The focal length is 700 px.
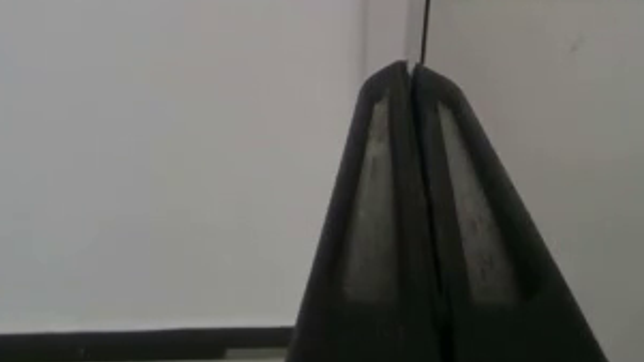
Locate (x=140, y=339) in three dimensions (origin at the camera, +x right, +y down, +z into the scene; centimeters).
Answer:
(-20.6, 17.8, 81.3)

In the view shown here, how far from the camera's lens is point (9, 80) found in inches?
22.84

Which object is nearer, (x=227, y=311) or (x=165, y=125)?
(x=165, y=125)

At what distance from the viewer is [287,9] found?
1.781ft

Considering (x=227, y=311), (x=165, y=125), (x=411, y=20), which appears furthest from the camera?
(x=227, y=311)

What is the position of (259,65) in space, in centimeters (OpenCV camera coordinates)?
(-5.2, -9.7, 57.6)

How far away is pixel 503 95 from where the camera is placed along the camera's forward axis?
32.0 centimetres

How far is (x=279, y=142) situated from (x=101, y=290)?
283 mm

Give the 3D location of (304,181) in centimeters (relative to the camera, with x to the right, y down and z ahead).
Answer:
(-1.6, -0.1, 66.7)

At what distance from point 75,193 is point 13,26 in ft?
0.596

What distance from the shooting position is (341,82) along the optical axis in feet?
1.930

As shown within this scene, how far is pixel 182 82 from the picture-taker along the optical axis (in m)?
0.587

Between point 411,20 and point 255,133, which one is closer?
point 411,20

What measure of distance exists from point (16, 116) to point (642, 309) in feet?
1.701

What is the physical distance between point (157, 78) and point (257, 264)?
250 mm

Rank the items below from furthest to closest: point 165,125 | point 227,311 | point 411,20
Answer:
1. point 227,311
2. point 165,125
3. point 411,20

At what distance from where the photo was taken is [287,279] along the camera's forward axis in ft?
2.525

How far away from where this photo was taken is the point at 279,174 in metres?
0.661

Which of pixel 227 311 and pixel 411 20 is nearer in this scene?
pixel 411 20

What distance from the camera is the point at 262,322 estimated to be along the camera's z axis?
0.818 m

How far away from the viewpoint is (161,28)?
0.555 m

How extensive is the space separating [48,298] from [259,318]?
0.756 ft

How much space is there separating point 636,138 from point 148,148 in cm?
42.9
